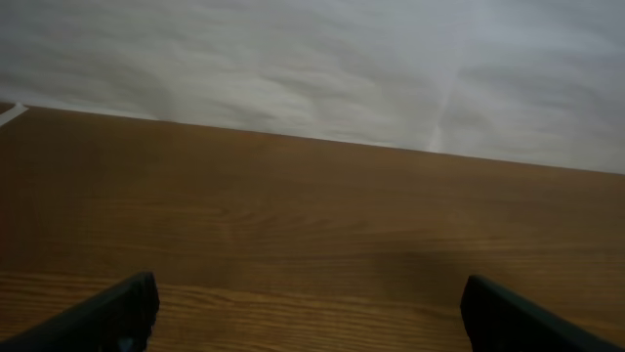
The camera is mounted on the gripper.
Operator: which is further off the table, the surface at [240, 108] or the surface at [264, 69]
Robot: surface at [264, 69]
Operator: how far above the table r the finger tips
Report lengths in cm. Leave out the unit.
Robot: 17.7
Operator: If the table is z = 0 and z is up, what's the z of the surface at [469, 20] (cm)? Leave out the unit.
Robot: 25.0
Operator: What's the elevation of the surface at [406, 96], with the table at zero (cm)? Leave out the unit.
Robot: 10.8
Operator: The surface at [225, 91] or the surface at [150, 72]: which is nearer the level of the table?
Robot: surface at [225, 91]
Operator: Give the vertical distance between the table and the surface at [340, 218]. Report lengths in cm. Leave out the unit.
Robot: 0.0
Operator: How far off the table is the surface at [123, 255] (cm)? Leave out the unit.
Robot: 0.0
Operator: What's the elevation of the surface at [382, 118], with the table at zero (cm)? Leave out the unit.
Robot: 5.8
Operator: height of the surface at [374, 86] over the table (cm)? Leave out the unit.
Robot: 11.9
